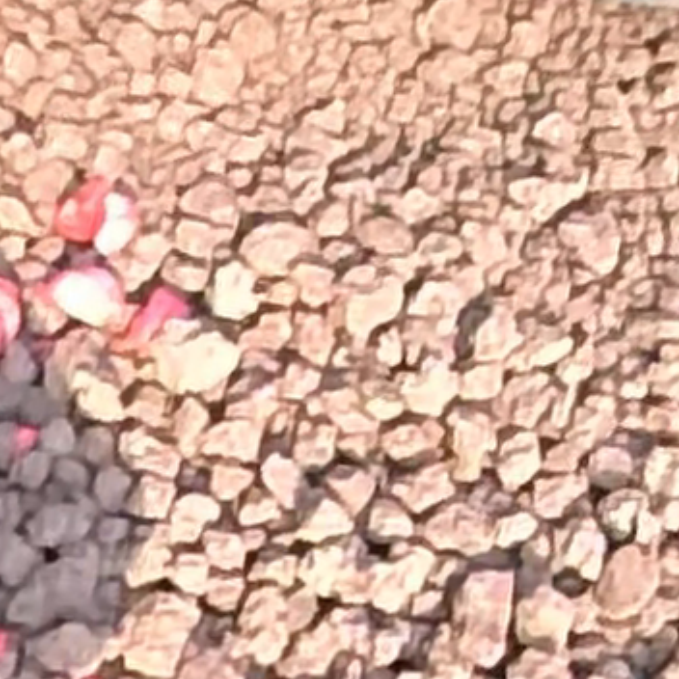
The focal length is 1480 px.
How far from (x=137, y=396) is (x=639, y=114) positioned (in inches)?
9.23

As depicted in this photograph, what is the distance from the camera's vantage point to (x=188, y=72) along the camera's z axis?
0.613 m

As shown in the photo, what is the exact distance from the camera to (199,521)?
19.89 inches

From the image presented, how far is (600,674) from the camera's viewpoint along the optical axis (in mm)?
472

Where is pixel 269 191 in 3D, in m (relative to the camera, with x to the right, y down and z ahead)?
(-0.028, -0.058, 0.579)

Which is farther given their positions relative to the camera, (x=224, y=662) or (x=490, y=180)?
(x=490, y=180)

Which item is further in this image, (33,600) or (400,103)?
(400,103)

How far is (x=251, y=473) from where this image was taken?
51.5 cm

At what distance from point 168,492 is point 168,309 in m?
0.074

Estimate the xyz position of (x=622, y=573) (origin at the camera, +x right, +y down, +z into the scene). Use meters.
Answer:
(0.091, 0.075, 0.490)

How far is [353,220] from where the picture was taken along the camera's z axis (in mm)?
563

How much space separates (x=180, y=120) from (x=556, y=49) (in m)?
0.163

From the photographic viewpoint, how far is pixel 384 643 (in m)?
0.473

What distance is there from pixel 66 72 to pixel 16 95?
23mm

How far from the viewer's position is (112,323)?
544mm

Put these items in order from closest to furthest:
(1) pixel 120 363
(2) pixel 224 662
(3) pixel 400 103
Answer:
(2) pixel 224 662
(1) pixel 120 363
(3) pixel 400 103

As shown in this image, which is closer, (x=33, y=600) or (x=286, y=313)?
(x=33, y=600)

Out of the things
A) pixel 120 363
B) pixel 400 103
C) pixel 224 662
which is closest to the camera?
pixel 224 662

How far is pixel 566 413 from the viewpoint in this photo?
52.5cm

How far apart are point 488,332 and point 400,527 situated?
0.079 meters

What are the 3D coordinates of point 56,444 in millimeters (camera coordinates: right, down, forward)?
(-97, 36, 520)

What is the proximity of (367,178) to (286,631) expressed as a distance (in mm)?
185

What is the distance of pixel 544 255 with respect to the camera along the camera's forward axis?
0.558 metres
